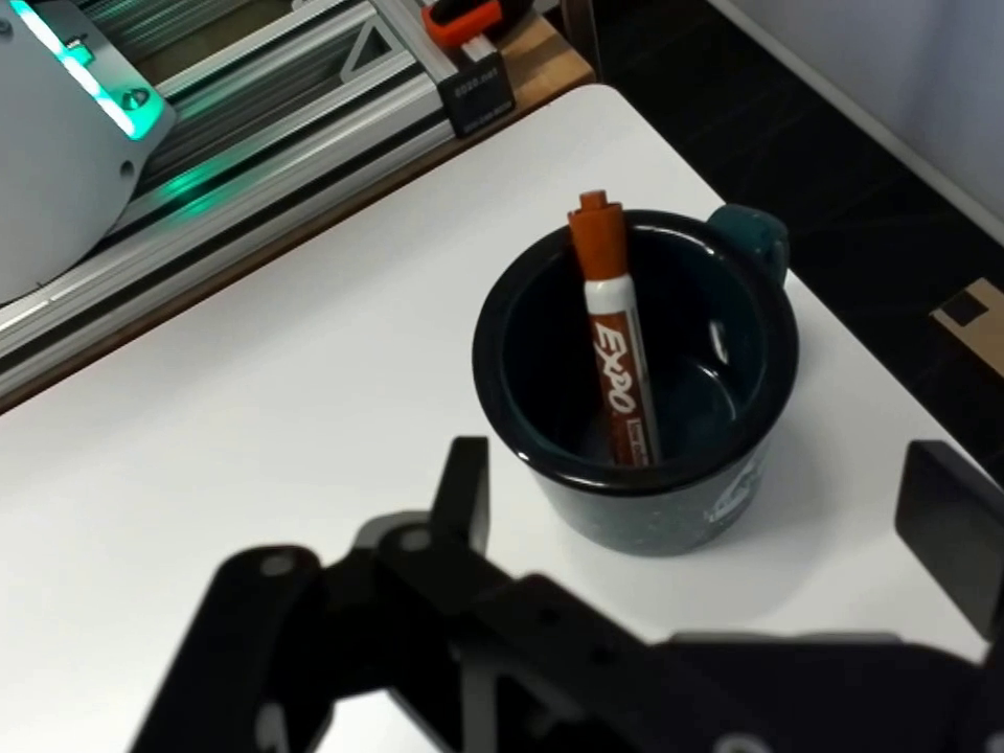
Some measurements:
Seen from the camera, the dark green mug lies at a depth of 11.2 inches.
